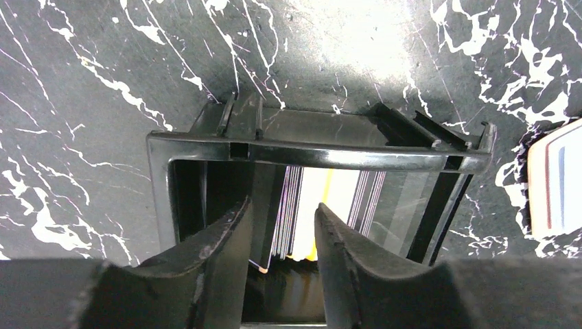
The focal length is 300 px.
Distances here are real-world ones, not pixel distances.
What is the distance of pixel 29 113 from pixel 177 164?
13.2 centimetres

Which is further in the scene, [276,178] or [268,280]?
[268,280]

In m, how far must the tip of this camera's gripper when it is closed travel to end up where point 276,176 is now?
0.022

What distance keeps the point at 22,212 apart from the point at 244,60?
193mm

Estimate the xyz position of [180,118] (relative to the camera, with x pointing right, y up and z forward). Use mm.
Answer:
(-66, 31, 186)

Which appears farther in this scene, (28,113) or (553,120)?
(553,120)

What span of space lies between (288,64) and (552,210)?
23.9 centimetres

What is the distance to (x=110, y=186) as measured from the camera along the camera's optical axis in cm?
20.6

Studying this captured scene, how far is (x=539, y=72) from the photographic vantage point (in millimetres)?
188

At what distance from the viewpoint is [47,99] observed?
17.4 cm

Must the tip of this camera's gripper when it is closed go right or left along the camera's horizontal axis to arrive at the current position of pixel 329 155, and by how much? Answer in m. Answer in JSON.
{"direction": "right", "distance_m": 0.019}

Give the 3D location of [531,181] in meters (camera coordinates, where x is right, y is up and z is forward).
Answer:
(0.185, -0.011, 0.220)

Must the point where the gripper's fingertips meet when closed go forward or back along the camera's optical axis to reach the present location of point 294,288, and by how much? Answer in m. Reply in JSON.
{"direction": "forward", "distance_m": 0.044}

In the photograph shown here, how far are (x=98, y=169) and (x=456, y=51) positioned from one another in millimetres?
242

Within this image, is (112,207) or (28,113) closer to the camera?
(28,113)

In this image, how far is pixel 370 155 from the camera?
11.7 cm

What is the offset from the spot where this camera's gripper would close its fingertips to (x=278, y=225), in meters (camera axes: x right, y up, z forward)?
(-0.002, -0.018, 0.034)

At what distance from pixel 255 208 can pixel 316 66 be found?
0.301 feet

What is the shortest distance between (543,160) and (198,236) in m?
0.241

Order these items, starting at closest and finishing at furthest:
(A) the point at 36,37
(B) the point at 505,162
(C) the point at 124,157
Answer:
(A) the point at 36,37, (C) the point at 124,157, (B) the point at 505,162

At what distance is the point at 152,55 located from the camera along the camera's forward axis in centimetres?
16.7

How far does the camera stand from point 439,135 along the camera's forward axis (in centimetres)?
14.1

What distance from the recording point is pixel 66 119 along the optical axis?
181 mm

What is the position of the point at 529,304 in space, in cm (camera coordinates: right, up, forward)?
(2.5, -1.4, 3.0)

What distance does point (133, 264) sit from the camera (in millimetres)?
240

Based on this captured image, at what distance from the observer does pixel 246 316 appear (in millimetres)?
172

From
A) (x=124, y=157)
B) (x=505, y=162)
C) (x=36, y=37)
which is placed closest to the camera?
(x=36, y=37)
